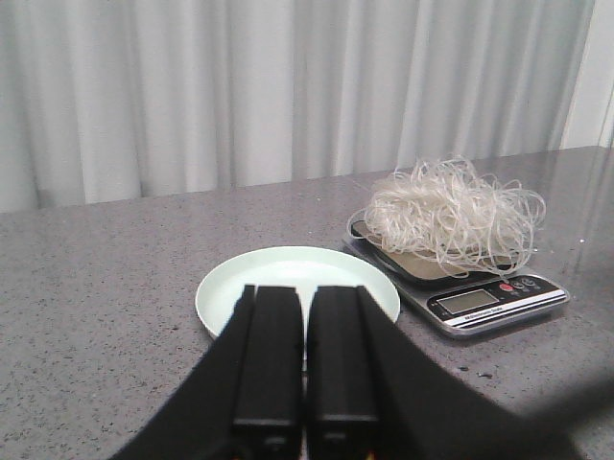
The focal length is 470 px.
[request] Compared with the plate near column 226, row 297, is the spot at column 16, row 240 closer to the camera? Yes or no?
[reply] no
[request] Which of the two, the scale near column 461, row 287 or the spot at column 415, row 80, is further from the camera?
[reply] the spot at column 415, row 80
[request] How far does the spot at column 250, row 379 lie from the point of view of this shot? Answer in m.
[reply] 0.079 m
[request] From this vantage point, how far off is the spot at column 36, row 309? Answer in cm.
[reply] 43.3 cm
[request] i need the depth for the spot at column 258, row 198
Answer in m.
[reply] 0.720 m
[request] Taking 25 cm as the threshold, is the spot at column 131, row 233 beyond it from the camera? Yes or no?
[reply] yes
